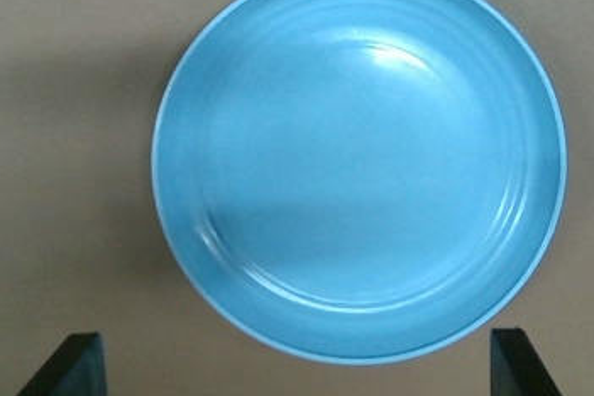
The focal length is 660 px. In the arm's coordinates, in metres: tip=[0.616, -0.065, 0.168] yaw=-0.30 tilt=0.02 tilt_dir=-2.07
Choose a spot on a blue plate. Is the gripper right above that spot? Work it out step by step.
Blue plate: at (359, 161)
Where the gripper would land: (318, 173)
Offset right in the image: about 0.021 m
Offset up in the image: about 0.007 m
Image right, in the arm's axes = (cos(yaw), sin(yaw)) = (cos(-0.30), sin(-0.30)) = (0.955, -0.296)
Image up, in the arm's axes = (-sin(yaw), cos(yaw)) = (0.296, 0.955)
Move = offset right * image right + offset up * image up = 0.021 * (0.955, -0.296) + 0.007 * (0.296, 0.955) = (0.022, 0.000) m
Target = tip + move = (0.616, -0.065) + (0.022, 0.000) = (0.638, -0.065) m
Distance to move = sqrt(0.022^2 + 0.000^2) = 0.022 m
Lined up (within 0.02 m)? 0.022 >= 0.02, so no
